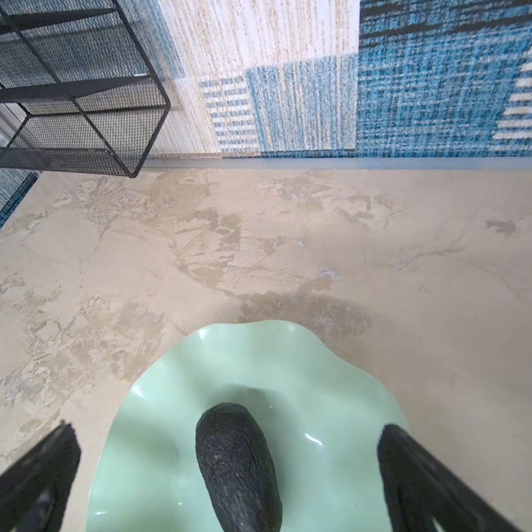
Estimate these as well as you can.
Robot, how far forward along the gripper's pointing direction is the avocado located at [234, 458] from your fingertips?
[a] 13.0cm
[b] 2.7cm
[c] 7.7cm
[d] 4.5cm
c
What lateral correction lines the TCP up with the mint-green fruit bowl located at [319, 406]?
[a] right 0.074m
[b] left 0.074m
a
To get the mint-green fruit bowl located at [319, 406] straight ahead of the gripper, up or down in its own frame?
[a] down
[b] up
a
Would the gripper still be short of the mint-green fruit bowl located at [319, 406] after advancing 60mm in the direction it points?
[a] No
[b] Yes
b
